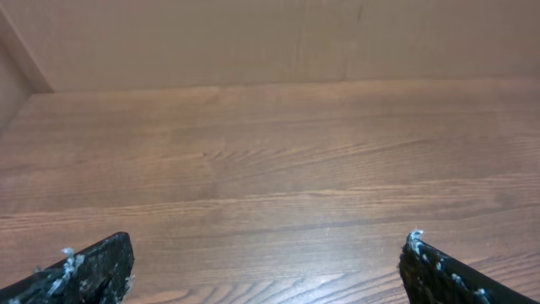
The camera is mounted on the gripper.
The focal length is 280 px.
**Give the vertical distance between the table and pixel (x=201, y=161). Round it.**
around 0 cm

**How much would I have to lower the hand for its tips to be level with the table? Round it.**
around 37 cm

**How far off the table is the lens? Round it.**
around 47 cm

